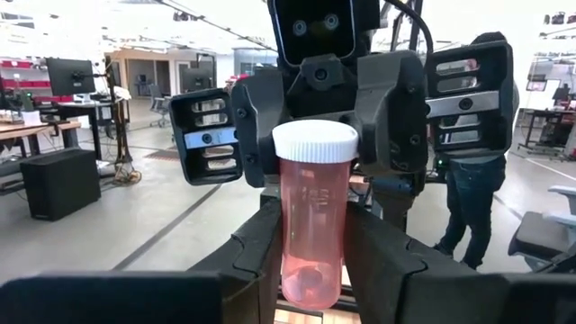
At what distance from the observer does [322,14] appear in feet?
0.556

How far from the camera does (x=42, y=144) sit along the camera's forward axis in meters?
3.155

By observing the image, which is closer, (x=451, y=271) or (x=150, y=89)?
(x=451, y=271)

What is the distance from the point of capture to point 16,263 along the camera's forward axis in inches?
82.55

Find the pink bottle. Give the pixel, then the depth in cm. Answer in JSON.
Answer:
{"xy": [314, 226], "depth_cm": 9.4}

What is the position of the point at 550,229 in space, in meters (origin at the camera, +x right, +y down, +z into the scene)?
(1.403, 0.348, 1.553)

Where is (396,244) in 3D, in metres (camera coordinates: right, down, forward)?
(0.026, 0.020, 0.072)

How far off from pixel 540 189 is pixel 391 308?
206.17 inches

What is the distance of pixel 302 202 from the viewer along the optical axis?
93mm

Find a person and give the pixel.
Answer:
(472, 181)

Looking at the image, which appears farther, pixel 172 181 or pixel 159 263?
pixel 172 181

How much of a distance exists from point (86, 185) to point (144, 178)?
0.905 m

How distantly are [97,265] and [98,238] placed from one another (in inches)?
16.18

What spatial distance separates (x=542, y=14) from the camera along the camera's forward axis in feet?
14.158

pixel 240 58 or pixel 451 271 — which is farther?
pixel 240 58

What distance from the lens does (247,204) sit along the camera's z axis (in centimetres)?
331.9

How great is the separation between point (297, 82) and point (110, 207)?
344.5 cm

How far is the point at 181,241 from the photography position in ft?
8.312

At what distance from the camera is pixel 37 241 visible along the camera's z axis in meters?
2.363
